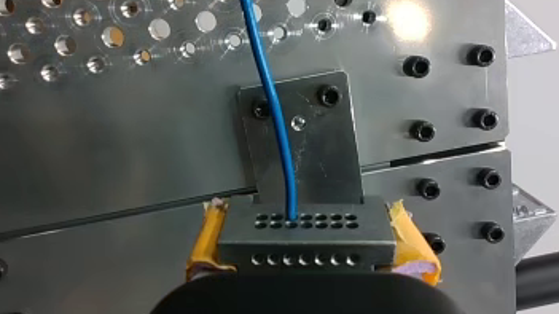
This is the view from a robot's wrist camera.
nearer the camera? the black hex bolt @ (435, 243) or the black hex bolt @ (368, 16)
The black hex bolt @ (368, 16) is nearer the lens.
